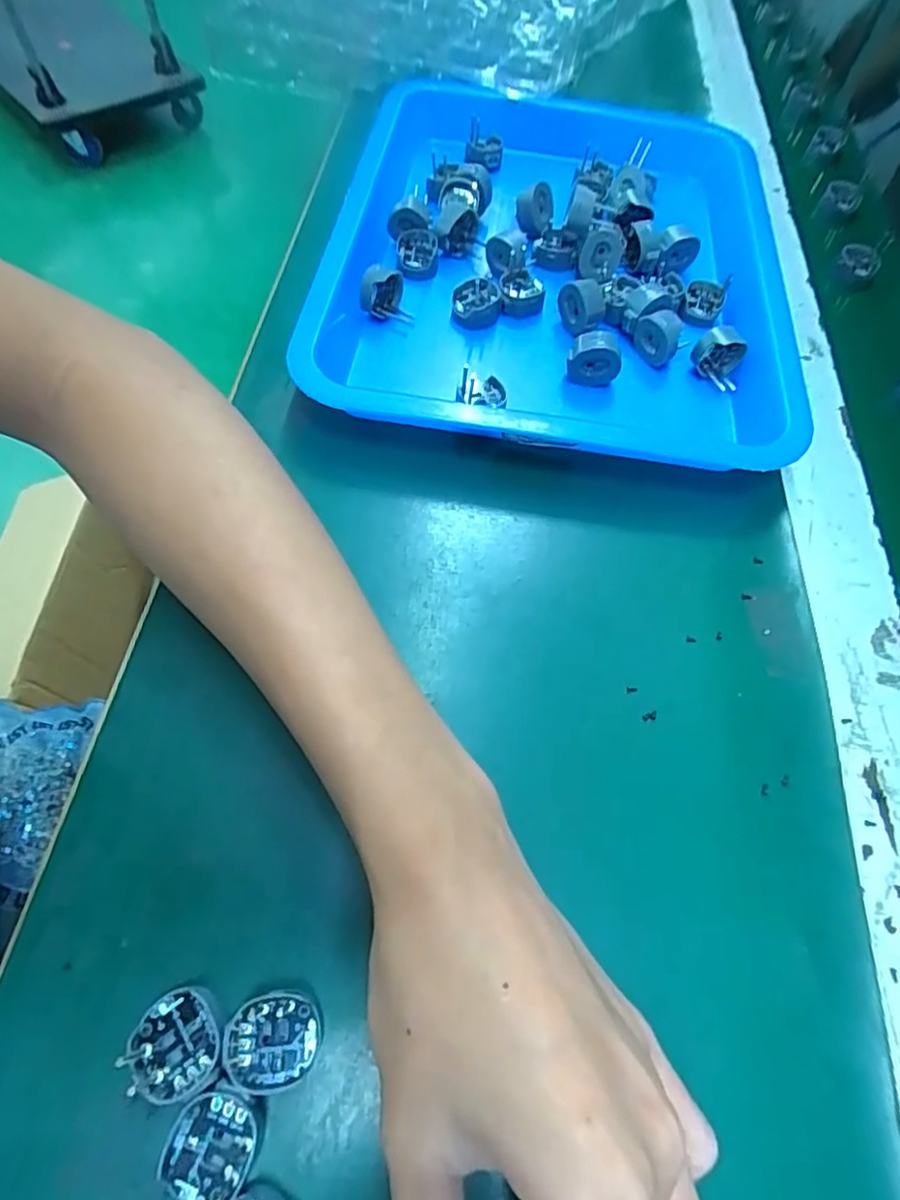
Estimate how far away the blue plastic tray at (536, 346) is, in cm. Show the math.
Edges: (286, 346), (814, 425)
Physical size ~ 33.7 cm
Size in pixels = sqrt((814 - 286)**2 + (425 - 346)**2) = 534 px
Focal length ~ 600 px
Distance = focal length * physical size / size in pixels = 600 * 33.7 / 534 = 37.9 cm
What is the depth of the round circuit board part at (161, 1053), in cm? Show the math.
Edges: (170, 990), (170, 1106)
Physical size ~ 3.6 cm
Size in pixels = 1106 - 990 = 116 px
Distance = focal length * physical size / size in pixels = 600 * 3.6 / 116 = 18.6 cm
